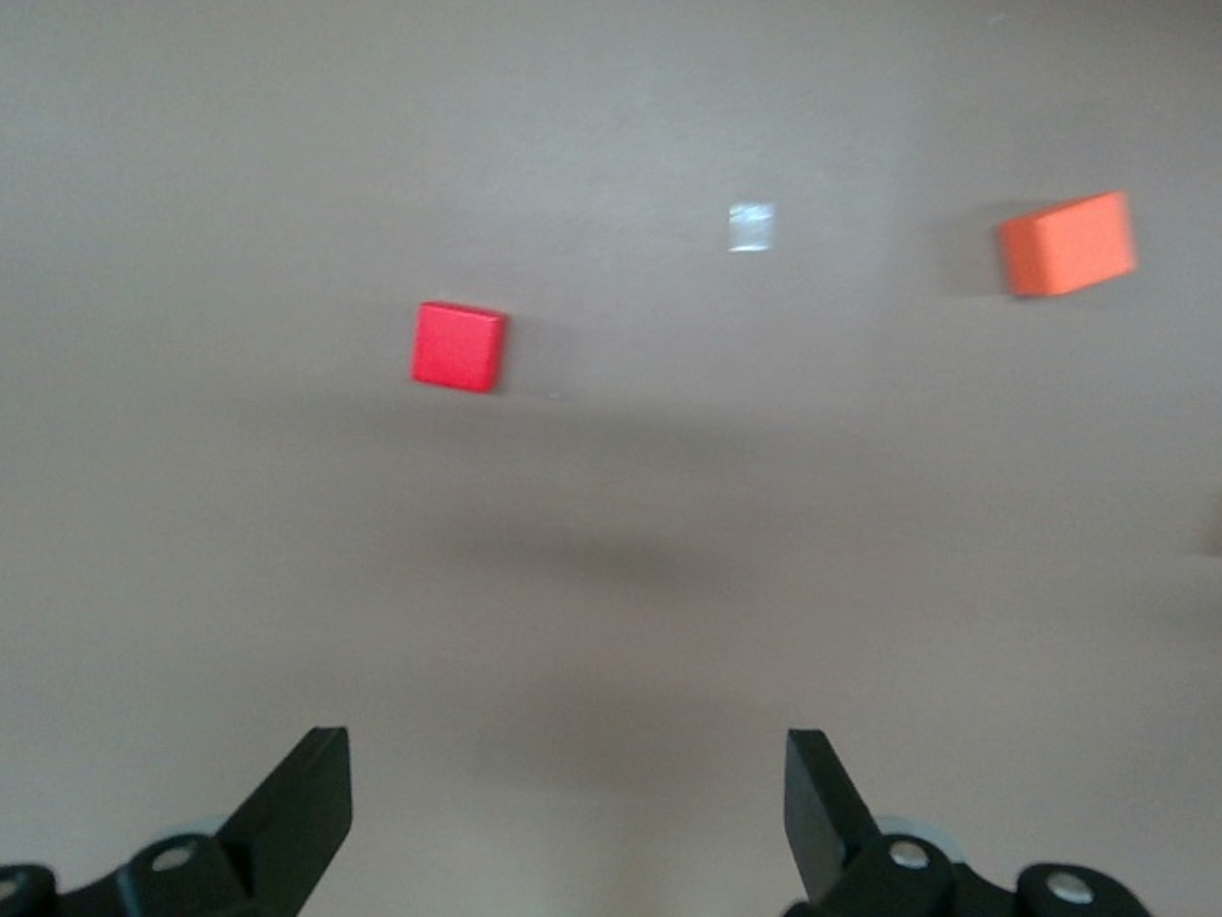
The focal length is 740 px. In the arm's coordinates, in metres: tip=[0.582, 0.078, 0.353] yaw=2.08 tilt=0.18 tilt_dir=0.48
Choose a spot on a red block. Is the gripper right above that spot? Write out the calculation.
Red block: at (461, 339)
Going straight down, the gripper lands at: (603, 416)
Gap right in the picture: about -0.085 m
Gap up in the picture: about 0.060 m
Picture right, in the arm's axes = (cos(yaw), sin(yaw)) = (cos(2.08), sin(2.08)) = (-0.487, 0.873)
Picture up, in the arm's axes = (-sin(yaw), cos(yaw)) = (-0.873, -0.487)
Move = gap right * picture right + gap up * picture up = -0.085 * (-0.487, 0.873) + 0.060 * (-0.873, -0.487) = (-0.011, -0.103) m
Goal = tip + move = (0.582, 0.078) + (-0.011, -0.103) = (0.571, -0.025) m
Length of the move = sqrt((-0.011)^2 + (-0.103)^2) = 0.104 m
Lined up (within 0.02 m)? 0.104 >= 0.02, so no
